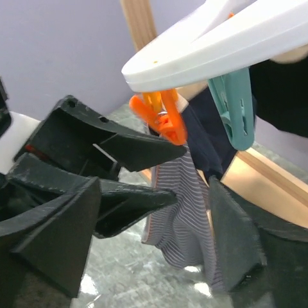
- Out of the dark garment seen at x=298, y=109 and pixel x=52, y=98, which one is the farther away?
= pixel x=52, y=98
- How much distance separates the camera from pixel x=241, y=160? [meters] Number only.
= 0.641
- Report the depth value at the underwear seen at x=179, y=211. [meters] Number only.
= 0.376
